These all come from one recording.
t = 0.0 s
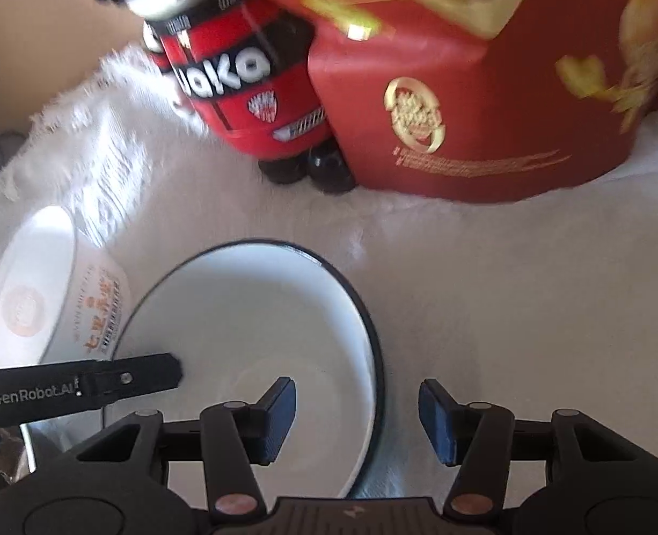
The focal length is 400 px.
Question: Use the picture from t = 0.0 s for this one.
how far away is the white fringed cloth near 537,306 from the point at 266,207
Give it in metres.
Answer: 0.193 m

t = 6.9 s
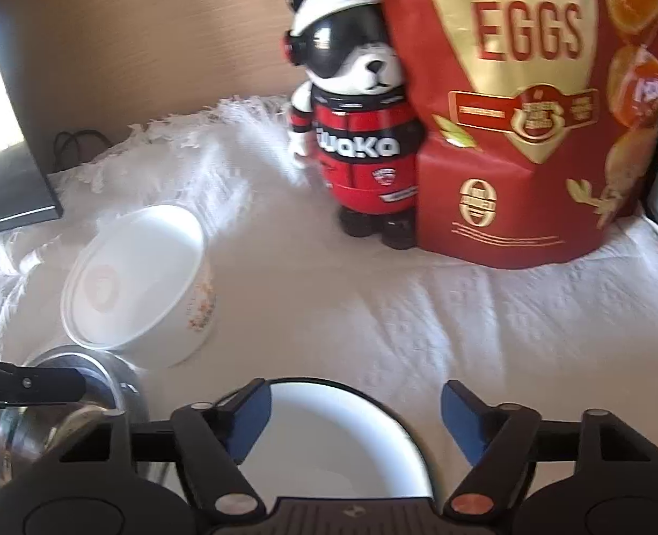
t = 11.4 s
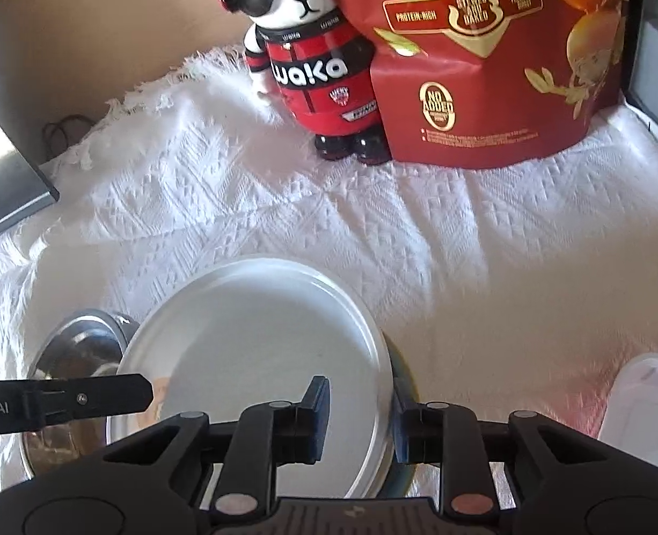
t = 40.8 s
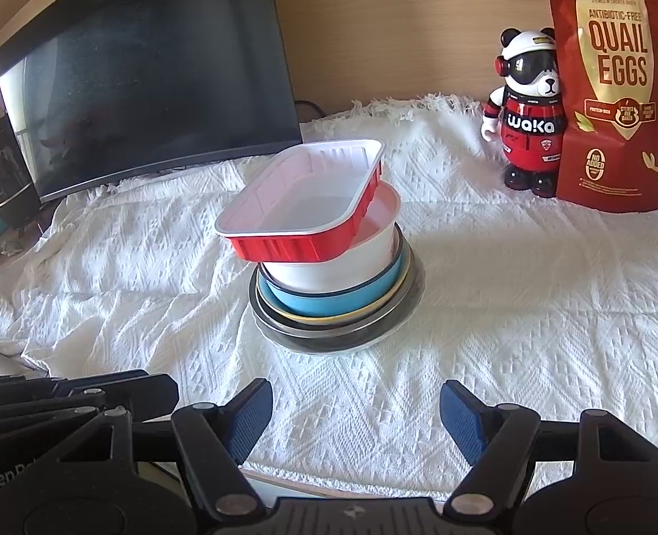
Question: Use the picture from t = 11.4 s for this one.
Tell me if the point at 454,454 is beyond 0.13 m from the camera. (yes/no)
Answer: No

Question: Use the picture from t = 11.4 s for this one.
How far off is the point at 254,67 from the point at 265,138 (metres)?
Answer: 0.091 m

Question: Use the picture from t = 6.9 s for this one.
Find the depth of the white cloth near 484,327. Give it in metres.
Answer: 0.304 m

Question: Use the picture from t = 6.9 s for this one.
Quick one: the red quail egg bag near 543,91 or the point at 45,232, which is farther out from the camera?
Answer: The point at 45,232

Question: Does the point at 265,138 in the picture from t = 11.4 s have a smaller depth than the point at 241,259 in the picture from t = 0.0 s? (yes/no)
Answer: No

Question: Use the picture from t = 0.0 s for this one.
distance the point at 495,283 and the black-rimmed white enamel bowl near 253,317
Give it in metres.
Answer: 0.129 m

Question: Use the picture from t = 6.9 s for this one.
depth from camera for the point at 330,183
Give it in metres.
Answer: 0.340 m

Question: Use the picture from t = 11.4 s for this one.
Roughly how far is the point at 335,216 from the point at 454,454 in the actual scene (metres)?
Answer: 0.297 m

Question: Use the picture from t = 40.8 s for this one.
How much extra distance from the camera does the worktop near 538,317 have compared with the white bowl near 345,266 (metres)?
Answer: 0.051 m

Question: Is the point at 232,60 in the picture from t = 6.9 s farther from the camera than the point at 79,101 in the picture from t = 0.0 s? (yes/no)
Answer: Yes

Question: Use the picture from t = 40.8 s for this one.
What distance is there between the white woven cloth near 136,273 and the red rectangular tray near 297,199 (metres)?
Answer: 0.341 m

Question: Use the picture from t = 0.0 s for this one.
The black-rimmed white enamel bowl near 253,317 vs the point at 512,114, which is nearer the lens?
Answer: The point at 512,114

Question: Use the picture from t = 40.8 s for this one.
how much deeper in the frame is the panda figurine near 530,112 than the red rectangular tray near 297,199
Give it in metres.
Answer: 0.064 m

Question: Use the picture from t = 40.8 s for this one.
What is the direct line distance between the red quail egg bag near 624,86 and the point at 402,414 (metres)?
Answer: 0.467 m

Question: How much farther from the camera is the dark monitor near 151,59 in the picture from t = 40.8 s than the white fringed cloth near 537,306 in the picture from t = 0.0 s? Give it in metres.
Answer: 0.373 m

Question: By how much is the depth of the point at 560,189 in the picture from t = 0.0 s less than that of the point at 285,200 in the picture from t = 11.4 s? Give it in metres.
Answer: 0.169 m

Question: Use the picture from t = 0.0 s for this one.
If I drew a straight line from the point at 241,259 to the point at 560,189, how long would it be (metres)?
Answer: 0.191 m

